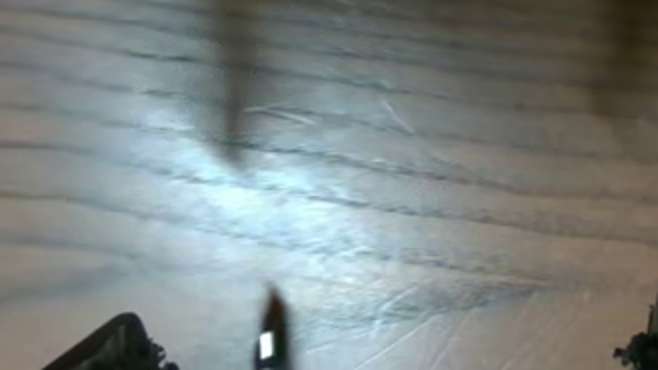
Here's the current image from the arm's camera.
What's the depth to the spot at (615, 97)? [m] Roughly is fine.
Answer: 0.12 metres.
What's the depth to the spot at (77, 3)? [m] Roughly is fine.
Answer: 0.11 metres.
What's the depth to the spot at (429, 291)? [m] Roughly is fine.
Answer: 0.14 metres.
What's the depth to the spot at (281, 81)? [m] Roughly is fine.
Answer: 0.12 metres.
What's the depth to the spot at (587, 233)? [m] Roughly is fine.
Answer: 0.13 metres.
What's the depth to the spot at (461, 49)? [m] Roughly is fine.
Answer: 0.11 metres.
